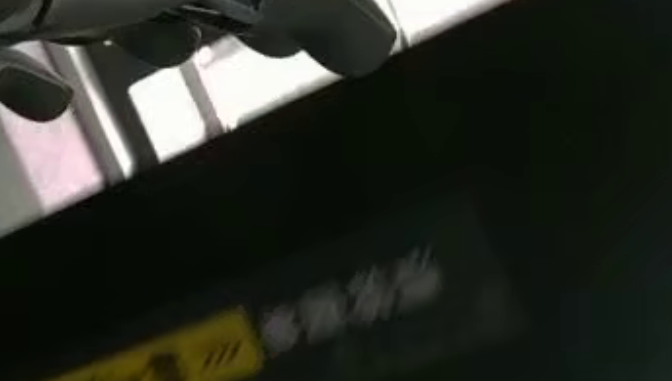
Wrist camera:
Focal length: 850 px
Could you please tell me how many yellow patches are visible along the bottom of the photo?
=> There is one yellow patch.
What's the 3D distance pixel (475, 34) to pixel (344, 313) in centimeters? Number only.
=> 10.1
Give the 3D distance separating pixel (465, 77) and the yellow label located at (145, 376). (Unit: centimeters) Number only.
=> 15.4
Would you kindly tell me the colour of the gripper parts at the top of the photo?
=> Dark grey to black.
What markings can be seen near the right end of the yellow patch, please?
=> It has a few short, dark slanted strokes.
What's the distance from my viewpoint to pixel (604, 98) in centimeters? Number only.
=> 28.4
How far is the yellow label located at (145, 376) from where the picture was taken in centimeters? Number only.
=> 30.6
